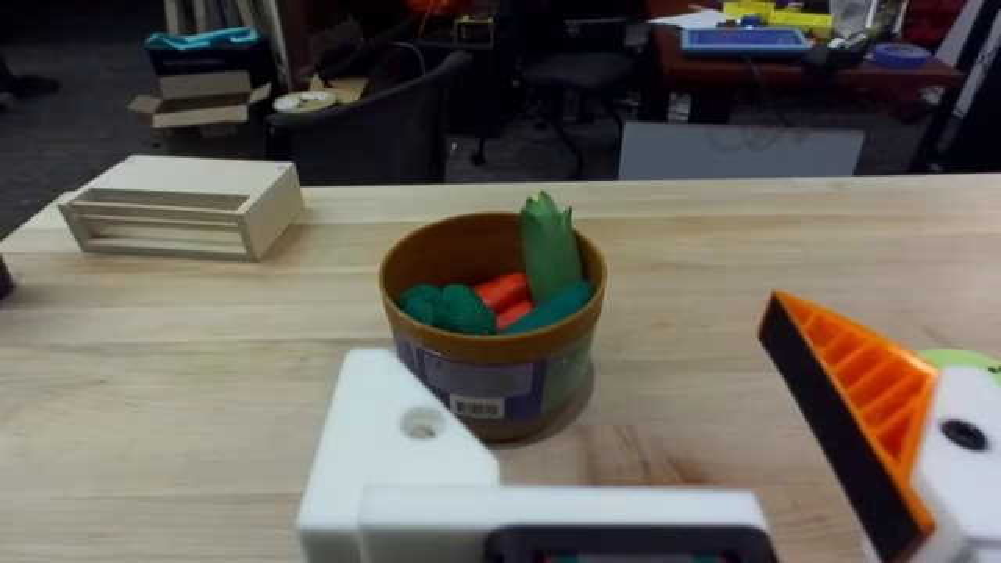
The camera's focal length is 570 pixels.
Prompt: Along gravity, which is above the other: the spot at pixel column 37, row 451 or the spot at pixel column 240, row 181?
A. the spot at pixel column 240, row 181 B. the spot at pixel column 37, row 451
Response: A

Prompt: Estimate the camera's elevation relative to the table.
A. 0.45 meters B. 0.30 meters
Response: B

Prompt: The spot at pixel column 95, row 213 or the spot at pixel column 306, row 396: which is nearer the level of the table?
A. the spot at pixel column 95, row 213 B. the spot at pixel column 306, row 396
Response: B

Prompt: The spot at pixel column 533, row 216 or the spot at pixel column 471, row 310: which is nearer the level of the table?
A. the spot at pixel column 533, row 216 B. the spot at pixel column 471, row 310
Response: B

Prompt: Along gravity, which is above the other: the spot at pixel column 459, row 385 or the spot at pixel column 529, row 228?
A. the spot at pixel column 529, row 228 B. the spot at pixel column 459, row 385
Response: A

